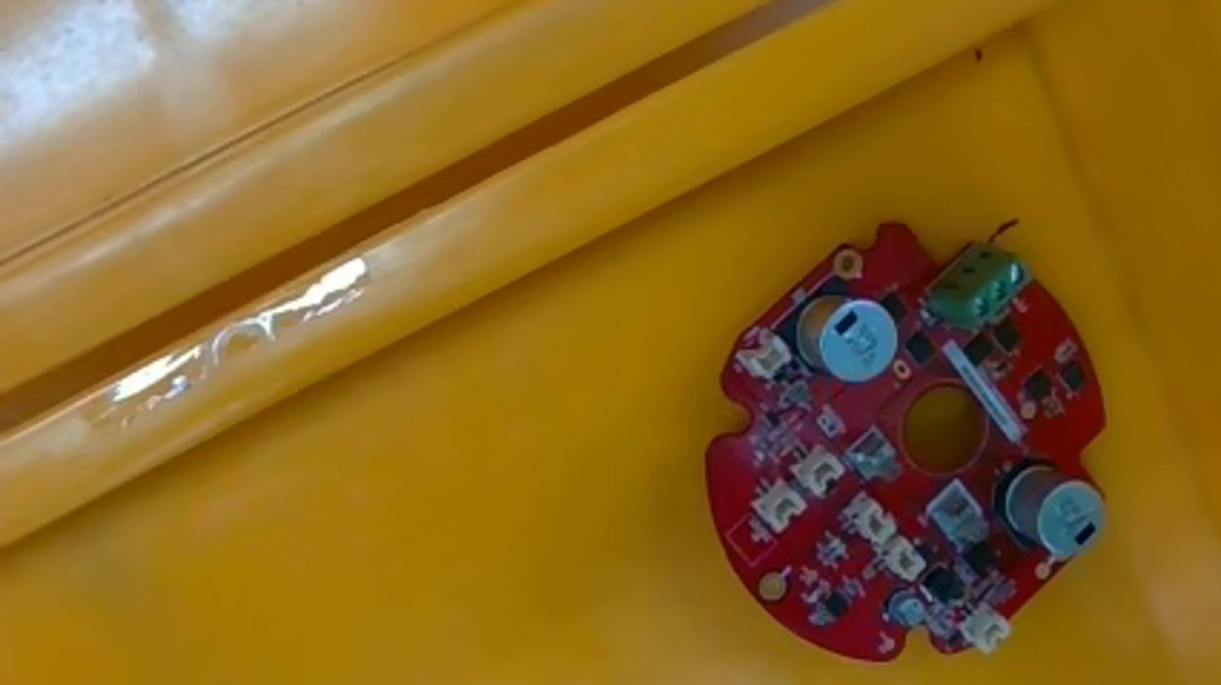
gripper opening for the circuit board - 91 millimeters
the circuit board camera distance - 237 millimeters
